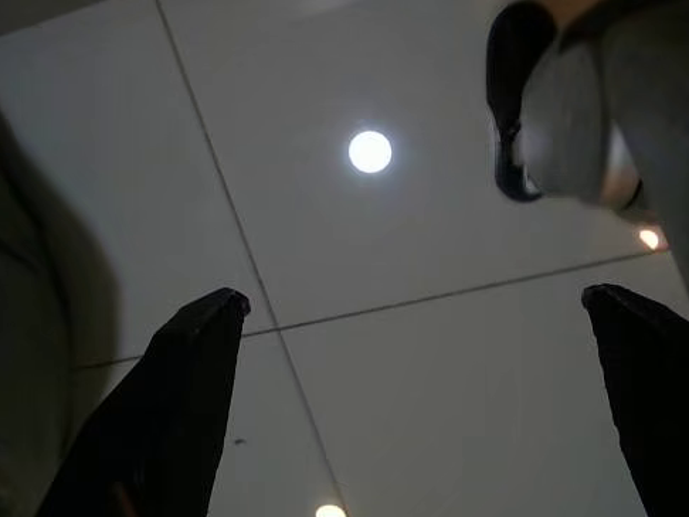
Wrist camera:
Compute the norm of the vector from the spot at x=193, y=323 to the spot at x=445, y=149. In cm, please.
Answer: 54.1cm
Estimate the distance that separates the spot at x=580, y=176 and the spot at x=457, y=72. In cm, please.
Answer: 36.3cm
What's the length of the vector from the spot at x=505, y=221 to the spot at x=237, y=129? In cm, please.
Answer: 31.2cm
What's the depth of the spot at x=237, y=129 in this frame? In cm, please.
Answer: 62.5cm
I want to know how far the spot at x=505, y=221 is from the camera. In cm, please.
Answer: 62.4cm
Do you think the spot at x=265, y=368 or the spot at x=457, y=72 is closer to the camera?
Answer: The spot at x=457, y=72
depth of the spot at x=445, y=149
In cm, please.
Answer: 60.4cm
